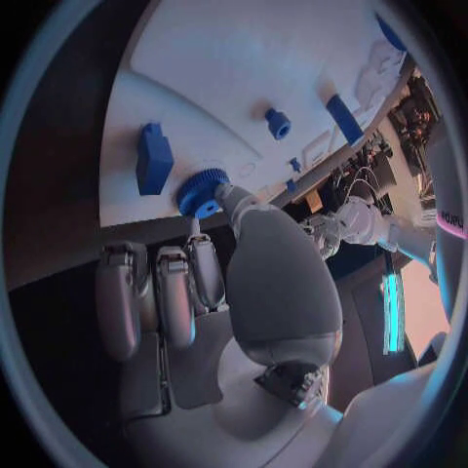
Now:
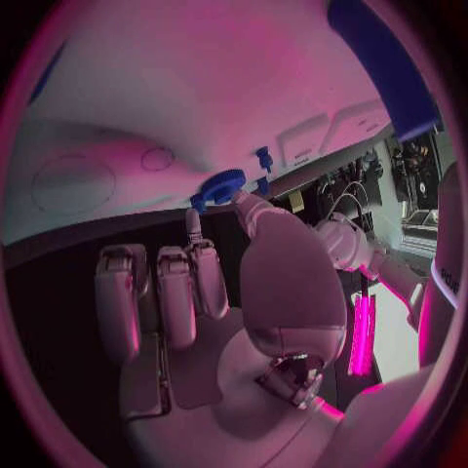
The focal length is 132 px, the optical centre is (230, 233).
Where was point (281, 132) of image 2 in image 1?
[304, 147]
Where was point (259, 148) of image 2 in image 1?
[291, 159]
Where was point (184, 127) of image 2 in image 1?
[266, 152]
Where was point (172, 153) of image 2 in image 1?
[254, 166]
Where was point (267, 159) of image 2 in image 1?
[297, 165]
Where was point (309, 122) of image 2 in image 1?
[320, 137]
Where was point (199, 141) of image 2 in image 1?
[267, 159]
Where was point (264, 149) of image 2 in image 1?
[294, 159]
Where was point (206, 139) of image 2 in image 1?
[270, 158]
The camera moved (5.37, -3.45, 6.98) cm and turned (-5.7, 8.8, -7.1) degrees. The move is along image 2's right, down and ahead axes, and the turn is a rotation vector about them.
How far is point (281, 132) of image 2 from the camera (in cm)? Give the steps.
In image 1: (304, 147)
Lens distortion: too large to triangulate
Depth ≈ 10.0 cm
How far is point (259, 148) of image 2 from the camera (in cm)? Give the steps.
In image 1: (291, 159)
Lens distortion: too large to triangulate
Depth ≈ 12.0 cm
